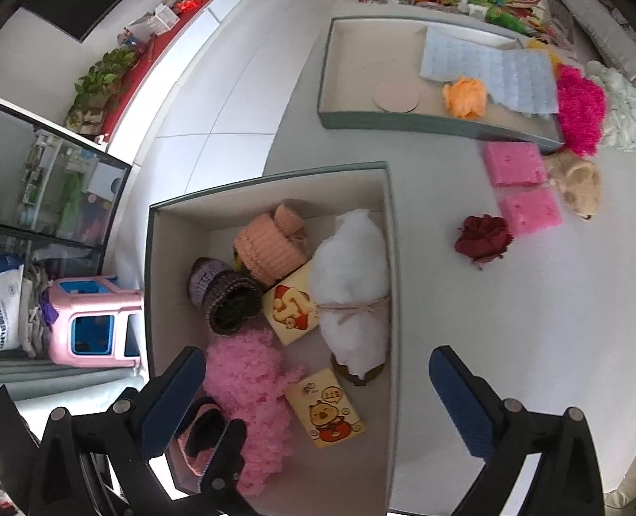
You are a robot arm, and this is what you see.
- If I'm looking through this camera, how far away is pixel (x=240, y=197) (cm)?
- 19.3 centimetres
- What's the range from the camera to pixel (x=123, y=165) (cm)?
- 102.8 centimetres
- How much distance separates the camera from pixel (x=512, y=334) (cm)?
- 18.3 centimetres
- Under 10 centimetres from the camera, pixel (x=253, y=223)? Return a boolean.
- false
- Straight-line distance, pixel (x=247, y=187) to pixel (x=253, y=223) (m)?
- 0.032 metres
